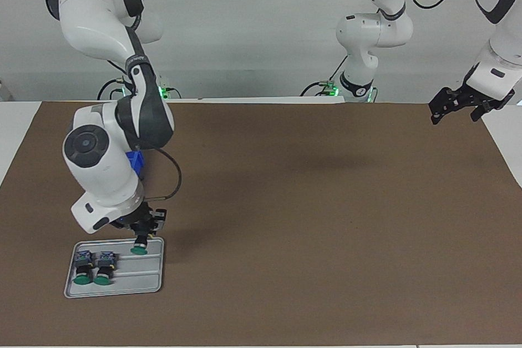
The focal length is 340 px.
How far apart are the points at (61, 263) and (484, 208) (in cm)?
119.7
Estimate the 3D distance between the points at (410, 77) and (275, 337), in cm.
174.3
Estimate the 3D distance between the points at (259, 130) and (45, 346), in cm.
83.3
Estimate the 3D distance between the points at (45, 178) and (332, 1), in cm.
140.8
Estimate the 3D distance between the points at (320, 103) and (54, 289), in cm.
100.8
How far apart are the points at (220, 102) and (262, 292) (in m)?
0.690
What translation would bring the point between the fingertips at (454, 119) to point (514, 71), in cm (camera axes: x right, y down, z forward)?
-2.1, -5.0, -20.0
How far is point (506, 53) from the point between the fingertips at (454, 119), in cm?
22.5
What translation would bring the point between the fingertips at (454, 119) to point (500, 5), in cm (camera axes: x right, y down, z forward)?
-5.9, -15.2, -22.0
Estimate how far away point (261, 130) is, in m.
1.170
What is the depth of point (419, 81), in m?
2.006
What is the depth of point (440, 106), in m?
0.700
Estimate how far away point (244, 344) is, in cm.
78.4
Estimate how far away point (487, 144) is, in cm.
115.8
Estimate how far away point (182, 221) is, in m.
0.963
